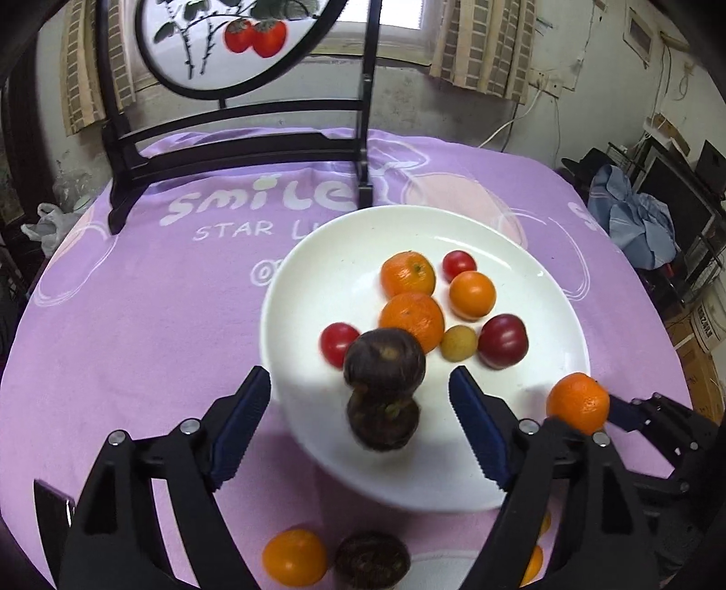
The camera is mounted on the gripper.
What's farther from the viewpoint: the point at [478, 445] or the point at [552, 367]? Reply in plain English.
Farther: the point at [552, 367]
For my depth test, please say which of the point at [283, 166] and the point at [532, 353] is the farther object. Reply in plain English.
The point at [283, 166] sits farther back.
Please report the distance between the lens and the point at [440, 376]. Reply in plain English.
7.3 in.
